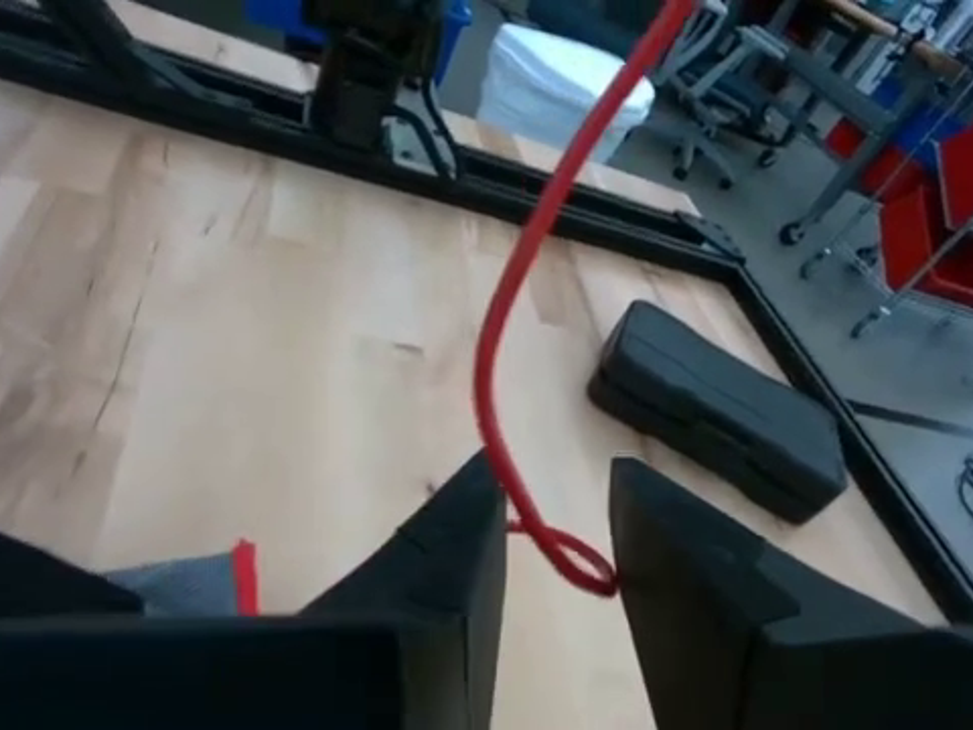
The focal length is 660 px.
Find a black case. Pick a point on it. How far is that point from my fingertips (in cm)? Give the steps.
Where the fingertips would meet: at (563, 480), depth ≈ 10.9 cm
Black case: at (674, 386), depth ≈ 37.7 cm
Forward = object depth − fingertip depth = 37.7 − 10.9 = 26.8 cm
Right of the fingertips ≈ 9.0 cm
Down from the fingertips ≈ -0.8 cm
Straight-line distance = √(forward² + right² + down²) = √(26.8² + 9.0² + (-0.8)²) = 28.3 cm
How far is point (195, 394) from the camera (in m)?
0.286
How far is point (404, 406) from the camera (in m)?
0.333
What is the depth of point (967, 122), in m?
2.603
